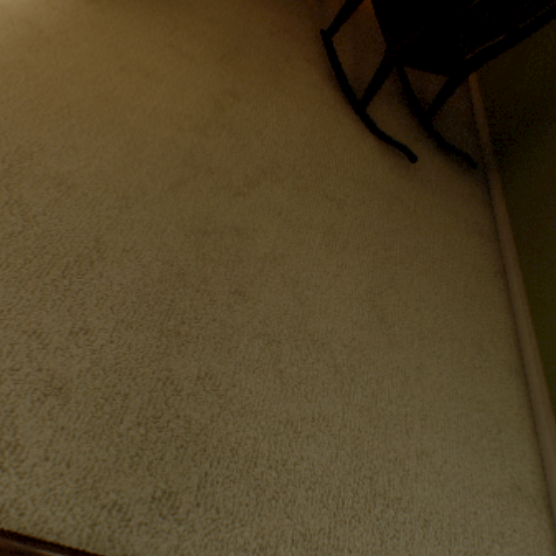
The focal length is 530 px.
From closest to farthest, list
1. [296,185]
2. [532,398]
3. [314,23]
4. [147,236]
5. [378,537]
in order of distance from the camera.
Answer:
[378,537], [147,236], [532,398], [296,185], [314,23]

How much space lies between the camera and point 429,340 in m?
1.77

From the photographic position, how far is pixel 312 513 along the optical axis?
121cm

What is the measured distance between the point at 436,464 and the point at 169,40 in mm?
2146

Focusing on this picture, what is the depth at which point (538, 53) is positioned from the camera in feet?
9.38

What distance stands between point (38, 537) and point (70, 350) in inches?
16.5

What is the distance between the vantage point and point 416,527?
128cm

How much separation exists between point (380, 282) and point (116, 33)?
1561mm

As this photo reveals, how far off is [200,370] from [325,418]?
14.1 inches

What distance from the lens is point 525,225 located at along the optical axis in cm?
226

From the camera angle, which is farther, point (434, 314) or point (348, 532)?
point (434, 314)

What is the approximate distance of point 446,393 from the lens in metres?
1.63

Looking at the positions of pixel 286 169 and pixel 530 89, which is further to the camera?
pixel 530 89

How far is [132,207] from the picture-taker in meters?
1.70

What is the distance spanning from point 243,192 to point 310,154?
0.50m

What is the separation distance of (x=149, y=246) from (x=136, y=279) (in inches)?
5.5

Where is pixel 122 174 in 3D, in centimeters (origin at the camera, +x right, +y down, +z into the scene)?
(-49, -33, 178)

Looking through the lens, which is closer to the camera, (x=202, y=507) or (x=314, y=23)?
(x=202, y=507)

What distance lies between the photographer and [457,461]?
146 cm

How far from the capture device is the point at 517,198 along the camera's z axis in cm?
243

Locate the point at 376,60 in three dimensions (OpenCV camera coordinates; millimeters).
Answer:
(659, -1403, 3419)

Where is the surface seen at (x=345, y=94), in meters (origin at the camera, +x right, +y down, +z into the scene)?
(0.37, -0.95, 2.77)

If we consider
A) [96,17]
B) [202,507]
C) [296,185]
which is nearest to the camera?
[202,507]
